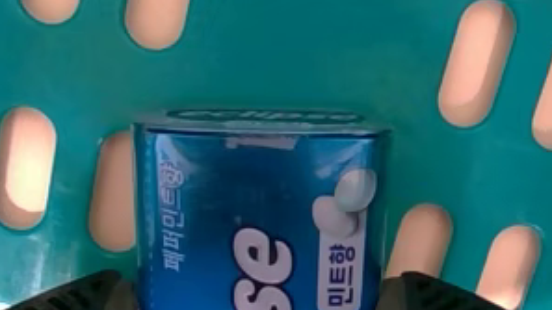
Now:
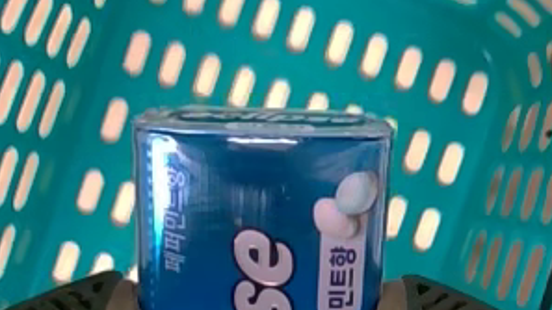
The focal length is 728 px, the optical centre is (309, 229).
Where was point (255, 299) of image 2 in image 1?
moved
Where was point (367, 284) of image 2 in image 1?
moved
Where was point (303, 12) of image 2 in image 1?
out of view
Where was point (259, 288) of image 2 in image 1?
moved
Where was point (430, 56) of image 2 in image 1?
out of view
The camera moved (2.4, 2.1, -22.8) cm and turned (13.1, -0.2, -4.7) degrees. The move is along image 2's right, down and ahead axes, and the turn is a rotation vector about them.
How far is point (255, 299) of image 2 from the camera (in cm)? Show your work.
Match in image 1: it moved, so can't triangulate
Estimated depth ≈ 11.5 cm
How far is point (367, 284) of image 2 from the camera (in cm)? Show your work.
Match in image 1: it moved, so can't triangulate
Estimated depth ≈ 11.5 cm
